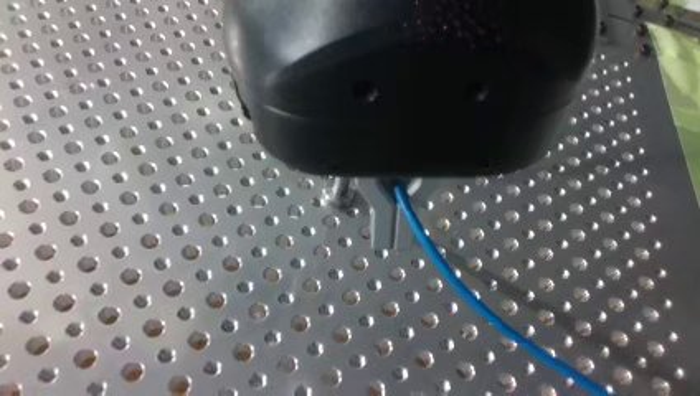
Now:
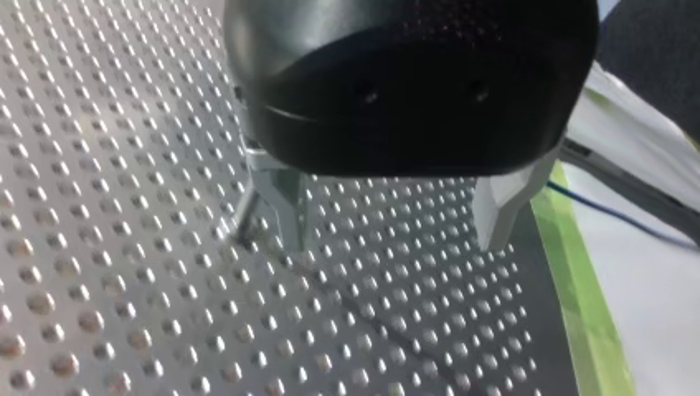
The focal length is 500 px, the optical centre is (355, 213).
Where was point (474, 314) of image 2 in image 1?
[598, 254]
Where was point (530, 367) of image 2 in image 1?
[665, 307]
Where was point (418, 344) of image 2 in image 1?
[532, 291]
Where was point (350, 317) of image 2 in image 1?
[456, 271]
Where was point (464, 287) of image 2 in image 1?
[587, 226]
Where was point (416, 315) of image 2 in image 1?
[530, 262]
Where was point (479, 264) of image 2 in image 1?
[605, 196]
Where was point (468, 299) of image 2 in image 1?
[591, 237]
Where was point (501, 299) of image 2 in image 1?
[631, 234]
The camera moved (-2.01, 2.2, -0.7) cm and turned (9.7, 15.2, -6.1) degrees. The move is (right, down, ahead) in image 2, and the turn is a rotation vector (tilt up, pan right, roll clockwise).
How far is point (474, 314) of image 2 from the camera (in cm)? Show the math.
Same point in image 1: (598, 254)
Lens distortion: small
Without the rotation = (598, 254) rotated by (-9.7, -15.2, 6.1) degrees = (445, 352)
Parallax in y = 352 - 314 = 38 px
Pixels from centre = 352 - 213 = 139 px
Depth = (focal length * move down - pixels from centre * move ahead) / parallax = (500 * 2.2 - 139 * (-0.7)) / 38 = (1100 - (-97.3)) / 38 = 1197.3 / 38 = 31.5 cm
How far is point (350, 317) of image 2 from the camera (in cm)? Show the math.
Same point in image 1: (456, 271)
Lens distortion: small
Without the rotation = (456, 271) rotated by (-9.7, -15.2, 6.1) degrees = (312, 362)
Parallax in y = 362 - 317 = 45 px
Pixels from centre = 362 - 213 = 149 px
Depth = (focal length * move down - pixels from centre * move ahead) / parallax = (500 * 2.2 - 149 * (-0.7)) / 45 = (1100 - (-104.3)) / 45 = 1204.3 / 45 = 26.8 cm
